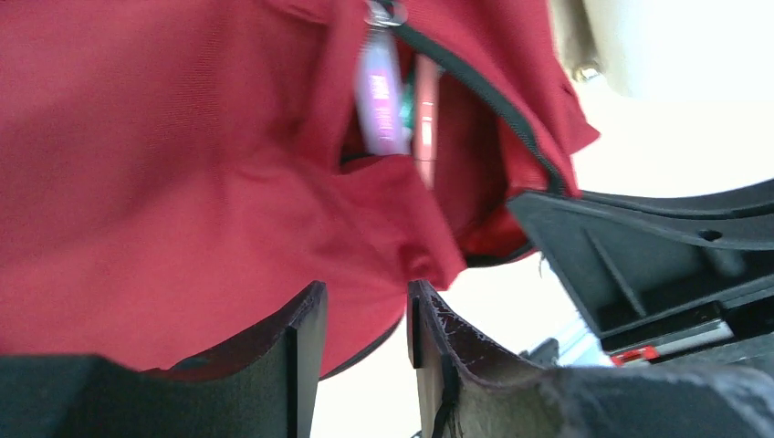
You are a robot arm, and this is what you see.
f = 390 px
The partly zipper at [420, 43] lies, in relation to the red cloth at [183, 204], on the right side of it in the image.
Vertical direction in the photo, the partly zipper at [420, 43] to the red cloth at [183, 204]: down.
